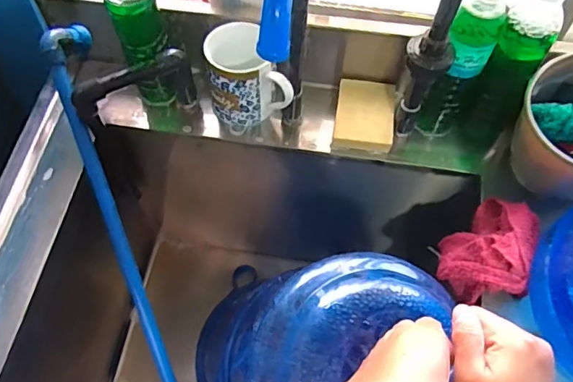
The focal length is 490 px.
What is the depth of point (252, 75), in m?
0.605
